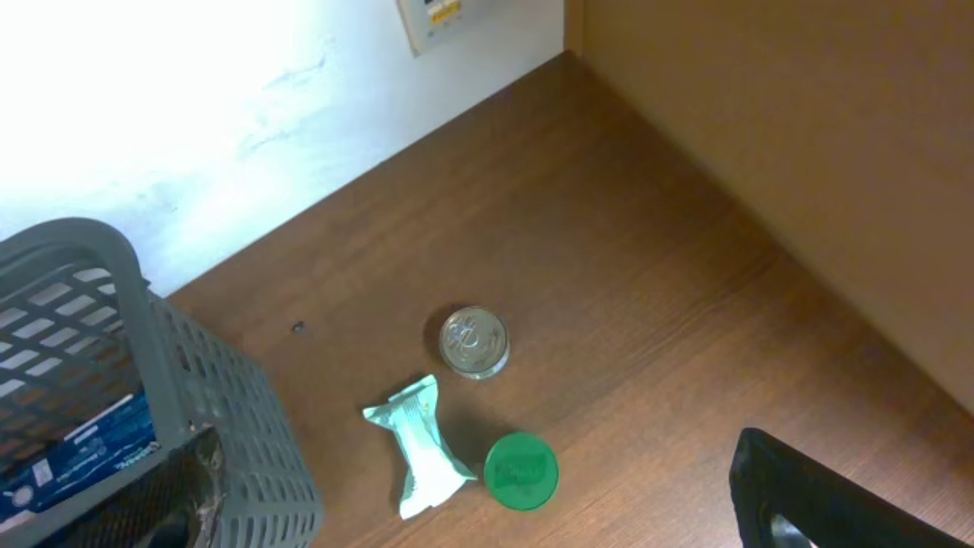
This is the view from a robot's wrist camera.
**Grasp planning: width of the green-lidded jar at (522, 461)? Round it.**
Best guess: 6 centimetres.

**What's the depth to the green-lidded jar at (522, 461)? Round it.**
Estimated at 44 centimetres.

